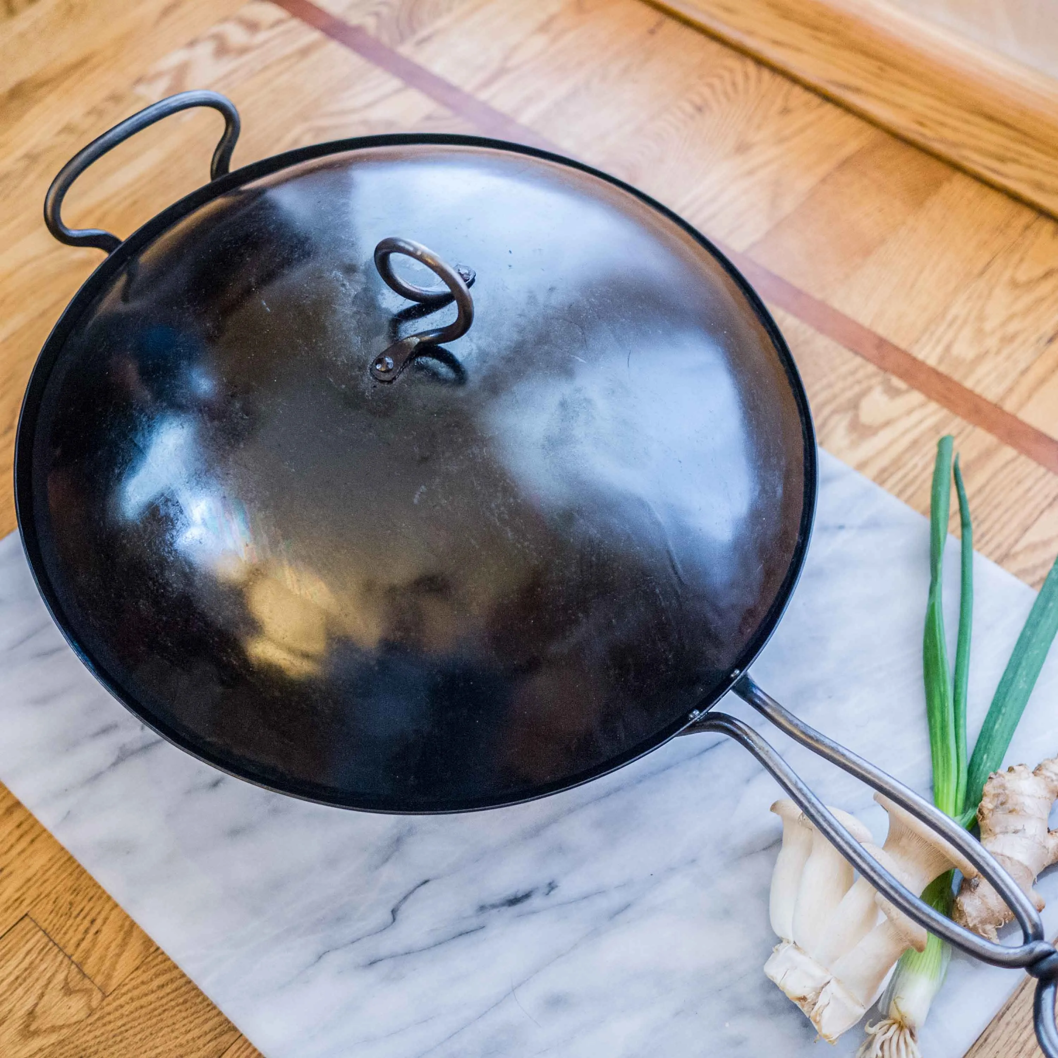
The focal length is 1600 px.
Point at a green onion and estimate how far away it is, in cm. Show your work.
Pixel: (938, 652)
Edges: (938, 442), (948, 814)
Apparent size = √((948 - 938)² + (814 - 442)²) = 372 px
Physical size ≈ 18.2 cm
Depth = focal length × physical size / apparent size = 1600 × 18.2 / 372 = 78.3 cm
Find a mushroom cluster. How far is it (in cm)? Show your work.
Pixel: (846, 912)
Edges: (806, 1014), (889, 800)
Apparent size = √((889 - 806)² + (1014 - 800)²) = 230 px
Physical size ≈ 10.4 cm
Depth = focal length × physical size / apparent size = 1600 × 10.4 / 230 = 72.3 cm
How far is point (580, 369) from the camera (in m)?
0.652
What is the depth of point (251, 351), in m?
0.649
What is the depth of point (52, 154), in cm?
101.5
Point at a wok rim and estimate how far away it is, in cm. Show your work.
Pixel: (268, 170)
Edges: (20, 412), (807, 539)
Apparent size = √((807 - 20)² + (539 - 412)²) = 797 px
Physical size ≈ 36.3 cm
Depth = focal length × physical size / apparent size = 1600 × 36.3 / 797 = 72.9 cm
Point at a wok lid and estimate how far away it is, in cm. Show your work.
Pixel: (423, 486)
Edges: (17, 473), (810, 479)
Apparent size = √((810 - 17)² + (479 - 473)²) = 793 px
Physical size ≈ 32.7 cm
Depth = focal length × physical size / apparent size = 1600 × 32.7 / 793 = 66.0 cm
